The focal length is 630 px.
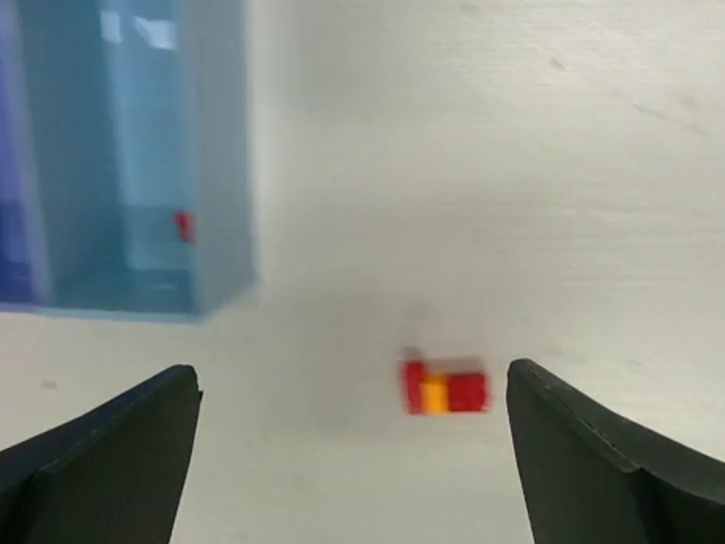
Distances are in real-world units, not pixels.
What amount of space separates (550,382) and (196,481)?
293 millimetres

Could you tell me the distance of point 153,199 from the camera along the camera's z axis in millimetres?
323

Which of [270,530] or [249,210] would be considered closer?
[249,210]

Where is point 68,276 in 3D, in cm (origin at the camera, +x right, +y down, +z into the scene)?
(-12.9, 0.2, 27.5)

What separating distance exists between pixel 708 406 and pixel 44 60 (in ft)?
1.112

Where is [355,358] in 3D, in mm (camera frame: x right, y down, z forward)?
(-4, 46, 327)

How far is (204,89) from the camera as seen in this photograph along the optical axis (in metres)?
0.248

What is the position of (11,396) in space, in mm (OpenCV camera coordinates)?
(-210, 75, 372)

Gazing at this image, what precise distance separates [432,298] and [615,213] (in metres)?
0.095

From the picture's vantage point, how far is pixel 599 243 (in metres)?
0.293

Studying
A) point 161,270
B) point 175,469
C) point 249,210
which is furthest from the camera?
point 161,270

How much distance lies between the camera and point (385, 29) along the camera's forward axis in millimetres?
289

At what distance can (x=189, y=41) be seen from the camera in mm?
233

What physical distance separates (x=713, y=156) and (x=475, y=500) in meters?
0.208

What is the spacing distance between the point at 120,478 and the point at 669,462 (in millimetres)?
85

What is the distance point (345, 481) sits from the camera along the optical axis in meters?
0.345

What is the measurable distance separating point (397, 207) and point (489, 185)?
0.045m

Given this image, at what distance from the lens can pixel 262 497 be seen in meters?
0.356

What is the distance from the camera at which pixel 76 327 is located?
0.353 metres

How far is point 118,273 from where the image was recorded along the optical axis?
1.026 feet

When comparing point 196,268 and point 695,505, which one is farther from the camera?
point 196,268

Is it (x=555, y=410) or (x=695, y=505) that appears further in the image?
(x=555, y=410)

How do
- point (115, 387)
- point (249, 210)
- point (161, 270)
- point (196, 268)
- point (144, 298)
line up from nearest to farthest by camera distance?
1. point (196, 268)
2. point (144, 298)
3. point (249, 210)
4. point (161, 270)
5. point (115, 387)
